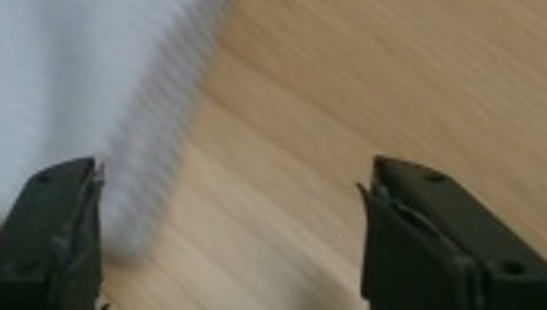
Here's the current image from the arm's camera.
**Question:** what is distance of point (444,289) to the camera
I need it in inches. Number only.
**Answer:** 3.2

**Question:** I'm wondering how far point (23,150) is from point (444,289). I need it in inches. Number only.
**Answer:** 3.4

**Question:** Find the distance between point (396,245) and the camera. I need it in inches. Number only.
**Answer:** 3.6

**Question:** Give an estimate of the distance between point (67,118) and point (184,58). I need it in inches. Number only.
**Answer:** 1.1

**Question:** depth of point (33,49)
I need it in inches. Number only.
**Answer:** 5.5

**Question:** How far off is point (23,150) from whoever took this picture (inches)? Number only.
**Answer:** 5.2

**Question:** What is the direct line distance between point (33,49) and point (396,245) (inches)? Number only.
**Answer:** 3.5

